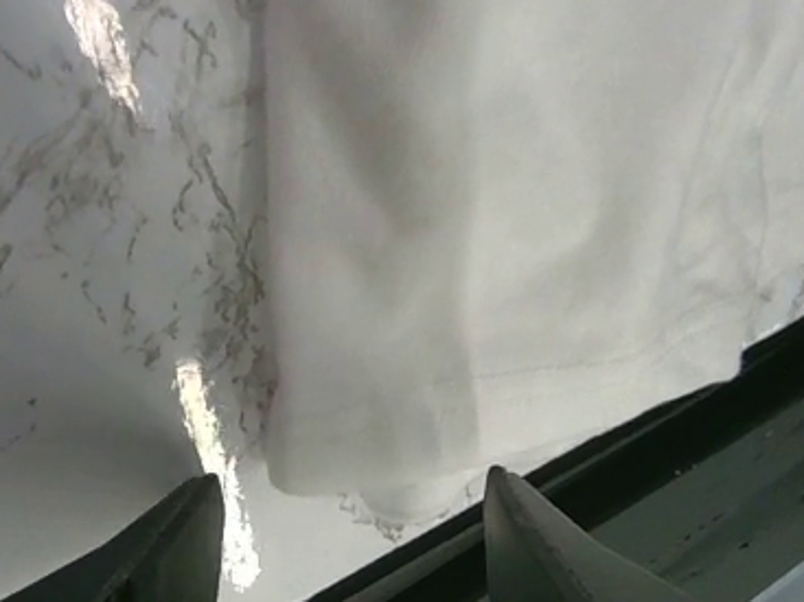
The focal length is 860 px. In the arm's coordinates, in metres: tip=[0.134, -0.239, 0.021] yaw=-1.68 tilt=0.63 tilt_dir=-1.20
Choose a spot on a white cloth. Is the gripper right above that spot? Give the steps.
White cloth: pixel (588, 97)
Going straight down, the gripper lands at: (324, 468)
Error right in the picture ~ 0.046 m
Error up in the picture ~ 0.060 m
Picture right, in the arm's axes = (cos(yaw), sin(yaw)) = (cos(-1.68), sin(-1.68)) = (-0.109, -0.994)
Picture up, in the arm's axes = (-sin(yaw), cos(yaw)) = (0.994, -0.109)
Move = error right * picture right + error up * picture up = 0.046 * (-0.109, -0.994) + 0.060 * (0.994, -0.109) = (0.055, -0.052) m
Target = tip + move = (0.134, -0.239) + (0.055, -0.052) = (0.189, -0.291) m
Length of the move = sqrt(0.055**2 + (-0.052)**2) = 0.076 m
Lined up (within 0.02 m)? 0.076 >= 0.02, so no
